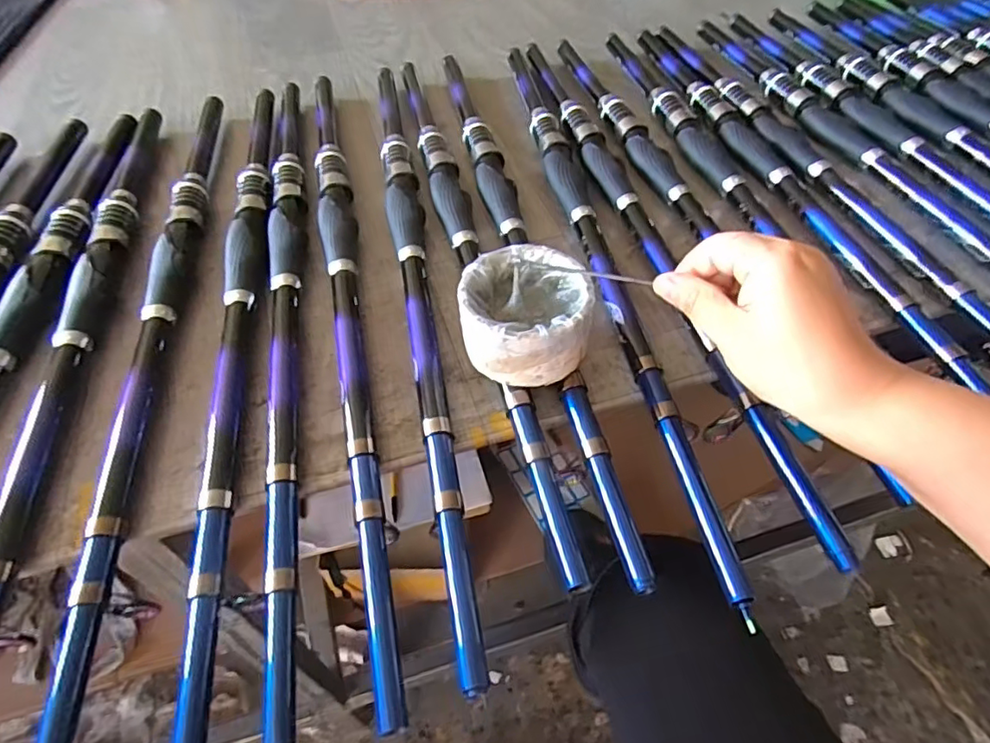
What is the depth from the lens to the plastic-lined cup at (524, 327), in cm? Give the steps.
Edges: (526, 244), (526, 388)
Physical size across the view ~ 9.4 cm
Size in the image = 388 - 244 = 144 px
Focal length ~ 580 px
Distance = focal length * physical size / size in the image = 580 * 9.4 / 144 = 37.9 cm
